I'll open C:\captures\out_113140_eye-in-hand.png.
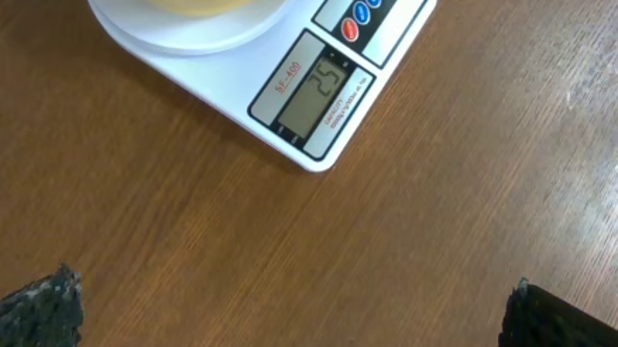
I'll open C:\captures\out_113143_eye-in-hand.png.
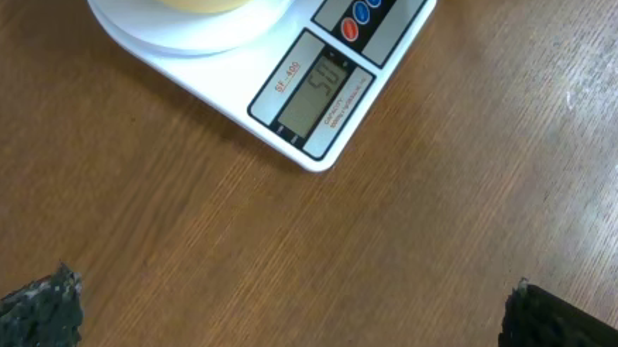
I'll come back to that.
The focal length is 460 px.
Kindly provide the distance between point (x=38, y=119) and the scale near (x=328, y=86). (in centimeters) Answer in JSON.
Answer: {"answer_cm": 19.0}
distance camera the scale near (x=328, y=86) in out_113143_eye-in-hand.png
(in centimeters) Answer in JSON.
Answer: {"answer_cm": 28.7}
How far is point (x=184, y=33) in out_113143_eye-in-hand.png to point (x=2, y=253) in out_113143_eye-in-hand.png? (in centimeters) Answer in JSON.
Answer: {"answer_cm": 17.5}
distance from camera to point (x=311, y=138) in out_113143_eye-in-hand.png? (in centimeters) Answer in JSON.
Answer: {"answer_cm": 28.2}
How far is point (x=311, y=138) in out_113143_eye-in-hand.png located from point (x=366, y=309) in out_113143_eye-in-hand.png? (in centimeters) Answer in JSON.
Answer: {"answer_cm": 10.9}
